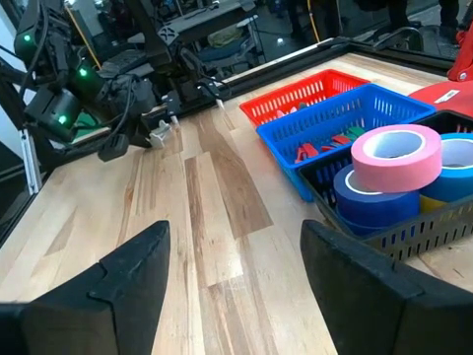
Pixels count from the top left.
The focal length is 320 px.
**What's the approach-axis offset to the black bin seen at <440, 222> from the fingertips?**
Looks like 96 mm.

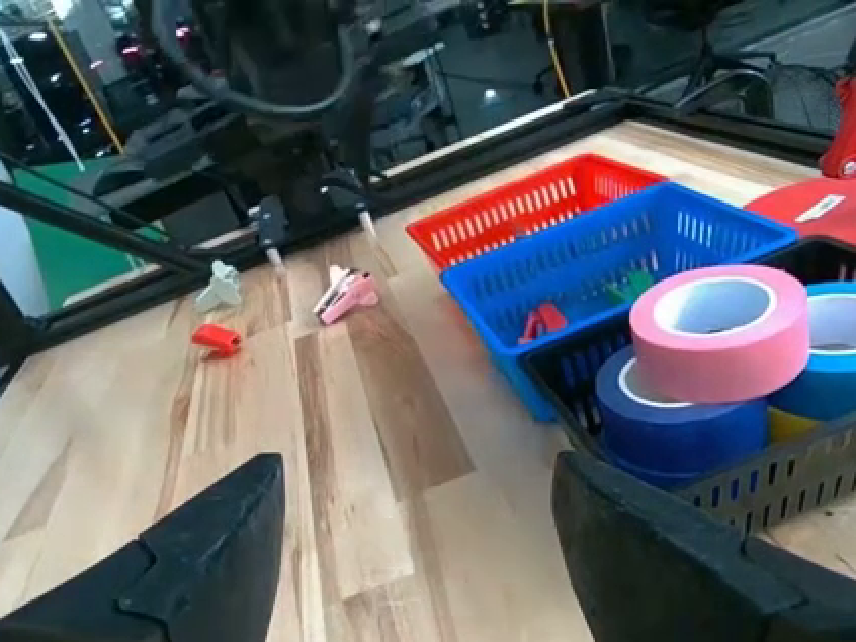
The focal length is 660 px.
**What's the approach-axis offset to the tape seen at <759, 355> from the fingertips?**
Looks like 118 mm.

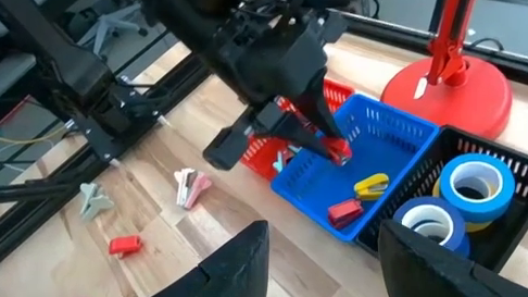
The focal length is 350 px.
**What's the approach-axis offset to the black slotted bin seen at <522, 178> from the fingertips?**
Looks like 207 mm.

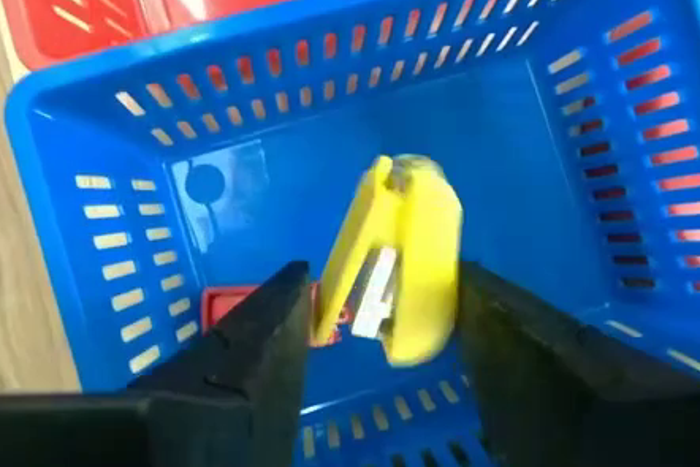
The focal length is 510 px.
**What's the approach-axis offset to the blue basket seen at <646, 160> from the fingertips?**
Looks like 35 mm.

